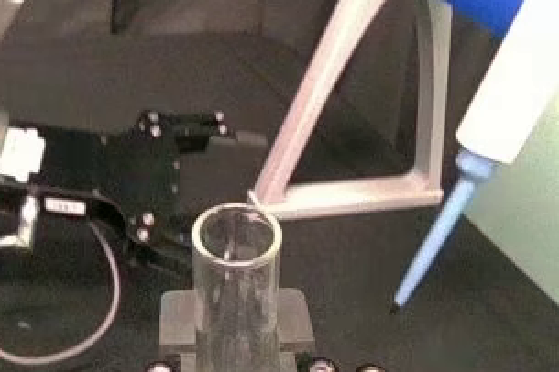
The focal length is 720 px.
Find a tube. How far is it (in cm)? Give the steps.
Pixel: (235, 235)
Edges: (197, 332), (276, 331)
Apparent size = sqrt((276 - 197)^2 + (332 - 331)^2) = 79 px
Actual size ≈ 1.5 cm
Distance from the camera = focal length * actual size / apparent size = 720 * 1.5 / 79 = 13.7 cm
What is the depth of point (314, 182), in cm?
60.9
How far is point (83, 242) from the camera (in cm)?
50.4
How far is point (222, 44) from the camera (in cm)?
84.5
